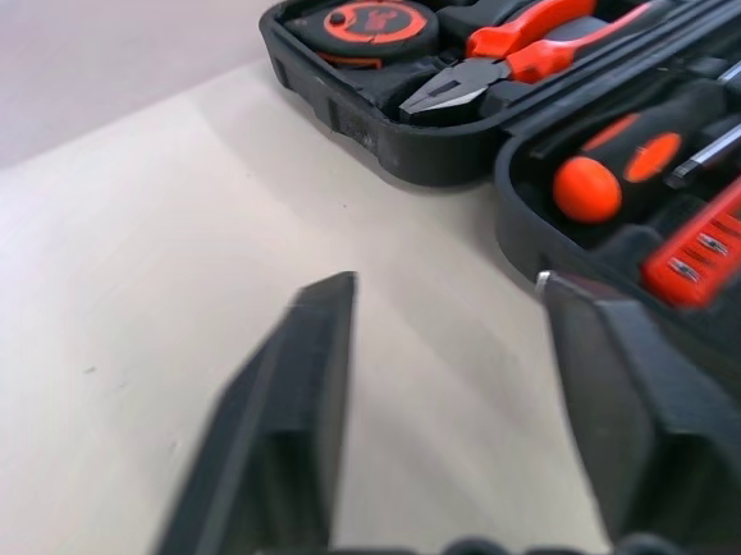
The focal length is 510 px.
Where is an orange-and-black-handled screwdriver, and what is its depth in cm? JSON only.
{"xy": [607, 184], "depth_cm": 15.7}
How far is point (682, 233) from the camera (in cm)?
14.7
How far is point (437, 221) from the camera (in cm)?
18.0
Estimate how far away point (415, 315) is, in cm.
15.4
